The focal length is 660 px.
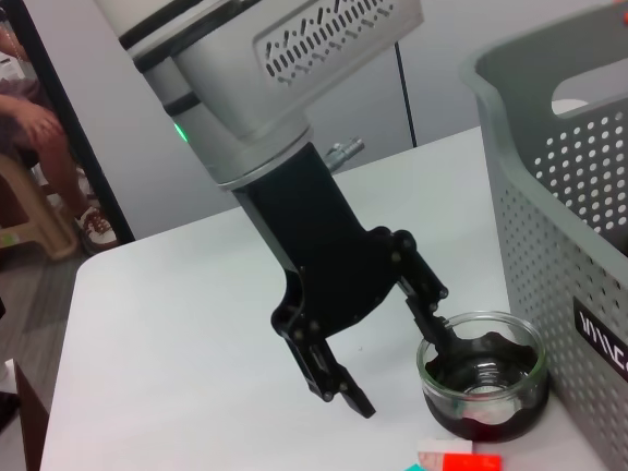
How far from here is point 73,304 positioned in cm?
66.0

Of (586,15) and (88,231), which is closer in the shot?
(586,15)

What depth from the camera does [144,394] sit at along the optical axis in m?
0.520

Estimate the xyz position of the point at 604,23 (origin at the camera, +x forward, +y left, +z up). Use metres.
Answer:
(0.413, -0.180, 0.131)

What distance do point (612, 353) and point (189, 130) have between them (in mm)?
216

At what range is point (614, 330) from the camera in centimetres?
29.1

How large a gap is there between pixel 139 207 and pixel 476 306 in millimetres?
477

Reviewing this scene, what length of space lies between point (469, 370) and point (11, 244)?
2.313 m

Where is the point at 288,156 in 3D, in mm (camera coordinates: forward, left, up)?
(308, 12, 37)

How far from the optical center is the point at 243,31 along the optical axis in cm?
27.5

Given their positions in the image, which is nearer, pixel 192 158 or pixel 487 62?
pixel 487 62

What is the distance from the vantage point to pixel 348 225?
1.101 feet

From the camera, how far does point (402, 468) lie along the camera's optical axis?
40.0 cm

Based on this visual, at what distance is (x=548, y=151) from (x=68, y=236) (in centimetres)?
225.8

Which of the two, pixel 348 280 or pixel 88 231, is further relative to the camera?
pixel 88 231

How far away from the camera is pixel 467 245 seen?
571 mm

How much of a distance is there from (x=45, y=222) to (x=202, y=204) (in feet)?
5.701

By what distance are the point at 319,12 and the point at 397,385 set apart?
270 millimetres

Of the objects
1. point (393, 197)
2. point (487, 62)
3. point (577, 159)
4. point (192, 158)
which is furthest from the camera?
point (192, 158)

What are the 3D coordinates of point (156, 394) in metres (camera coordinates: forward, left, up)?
(0.516, 0.122, -0.123)

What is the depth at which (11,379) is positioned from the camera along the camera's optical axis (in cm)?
94.6

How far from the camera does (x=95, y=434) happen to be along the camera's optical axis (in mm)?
497

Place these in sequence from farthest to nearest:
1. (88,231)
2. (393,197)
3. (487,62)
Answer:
(88,231) > (393,197) > (487,62)
